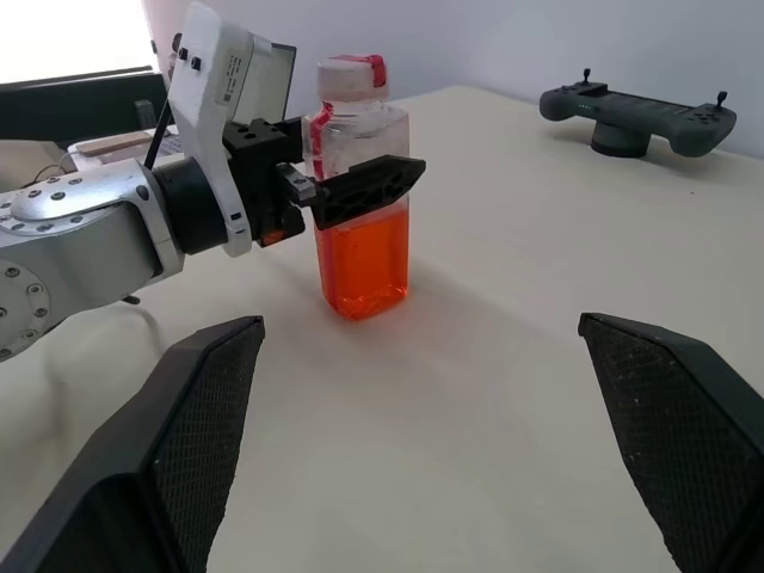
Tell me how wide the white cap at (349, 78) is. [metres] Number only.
0.02
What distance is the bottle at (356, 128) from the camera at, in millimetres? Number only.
257
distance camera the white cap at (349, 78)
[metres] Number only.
0.25
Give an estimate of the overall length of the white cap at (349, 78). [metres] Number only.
0.04
